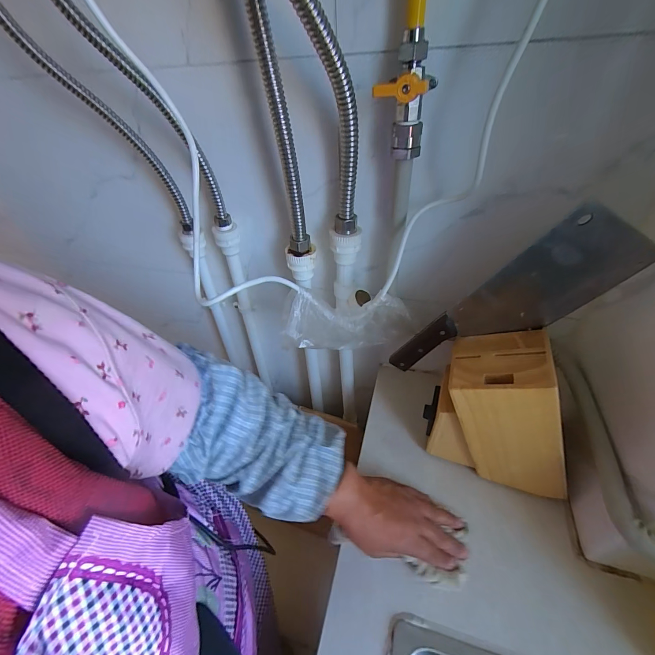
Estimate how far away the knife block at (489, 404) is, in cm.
40.5
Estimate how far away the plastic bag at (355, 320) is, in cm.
45.1
